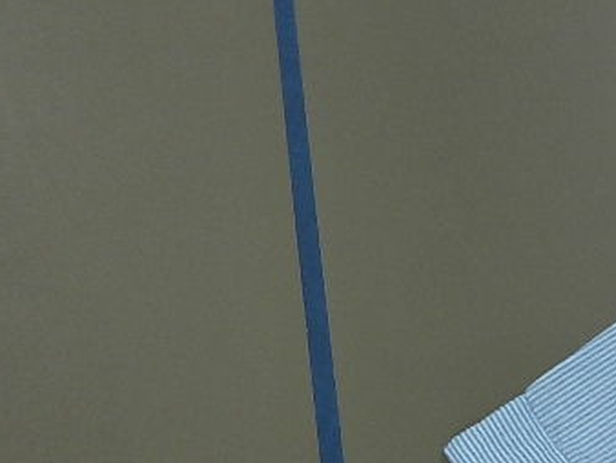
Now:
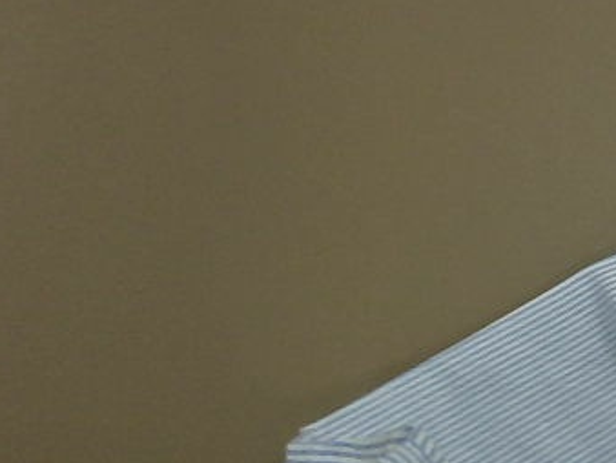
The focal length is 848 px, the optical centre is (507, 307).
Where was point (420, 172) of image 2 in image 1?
out of view
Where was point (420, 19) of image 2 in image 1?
out of view
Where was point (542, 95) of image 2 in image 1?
out of view
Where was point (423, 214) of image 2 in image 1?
out of view
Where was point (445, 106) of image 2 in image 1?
out of view
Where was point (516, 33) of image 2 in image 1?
out of view
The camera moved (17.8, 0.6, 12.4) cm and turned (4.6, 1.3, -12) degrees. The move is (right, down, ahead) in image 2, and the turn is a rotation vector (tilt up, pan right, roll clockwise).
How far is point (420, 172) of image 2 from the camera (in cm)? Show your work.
Match in image 1: out of view, so can't triangulate
Depth ≈ 30.4 cm
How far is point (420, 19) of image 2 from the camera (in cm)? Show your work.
Match in image 1: out of view, so can't triangulate
Depth ≈ 32.1 cm
